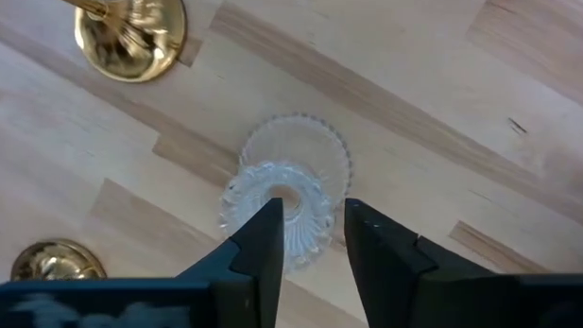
Looking at this photo, what's the depth of the spot at (128, 261)? [inches] A rough figure will do. Leave out the unit.
8
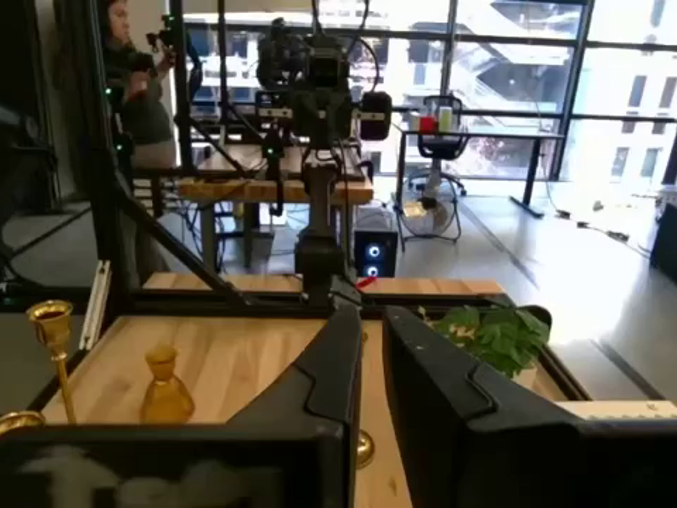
Looking at this photo, what's the depth of the spot at (415, 323)? [inches] A rough figure will do. Leave out the unit.
4
